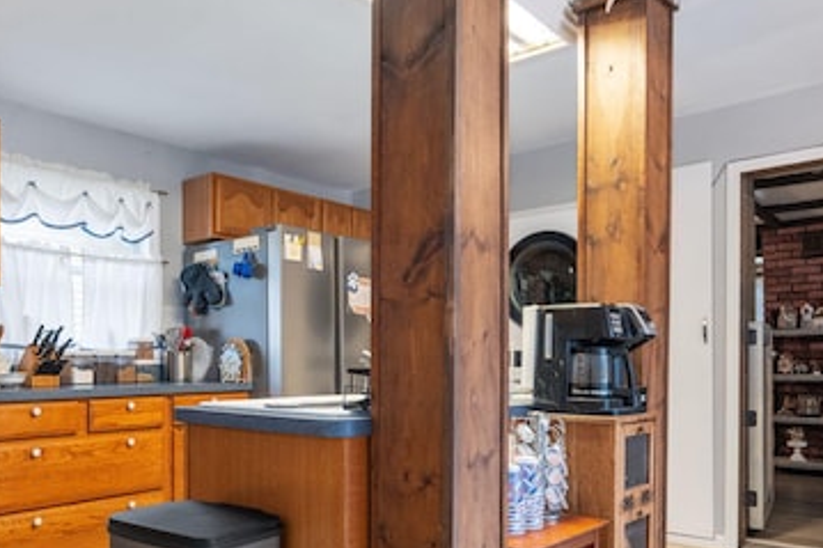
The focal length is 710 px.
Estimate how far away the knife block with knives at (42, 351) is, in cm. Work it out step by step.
Endpoints: (44, 324), (44, 387)
Actual span ≈ 31.2 cm
Apparent span = 387 − 324 = 63 px
Depth = focal length × actual span / apparent span = 710 × 31.2 / 63 = 351.6 cm
